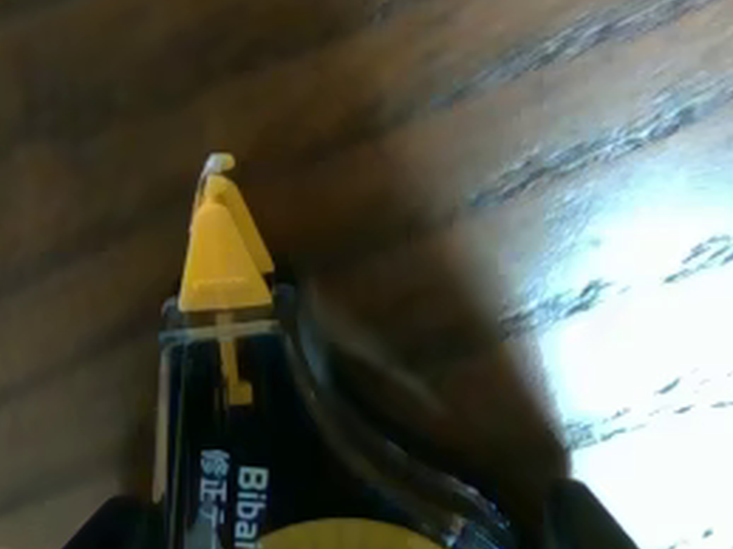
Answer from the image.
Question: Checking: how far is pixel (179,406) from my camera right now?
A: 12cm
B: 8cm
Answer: B: 8cm

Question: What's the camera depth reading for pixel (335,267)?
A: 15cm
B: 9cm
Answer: B: 9cm

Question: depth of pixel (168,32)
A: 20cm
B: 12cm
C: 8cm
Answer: C: 8cm

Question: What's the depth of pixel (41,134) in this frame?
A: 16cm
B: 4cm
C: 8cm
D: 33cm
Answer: C: 8cm

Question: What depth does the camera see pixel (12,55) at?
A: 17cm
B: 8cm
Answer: B: 8cm

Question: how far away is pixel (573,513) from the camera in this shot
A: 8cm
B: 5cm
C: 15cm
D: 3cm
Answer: A: 8cm

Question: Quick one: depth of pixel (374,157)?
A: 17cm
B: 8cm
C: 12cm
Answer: B: 8cm

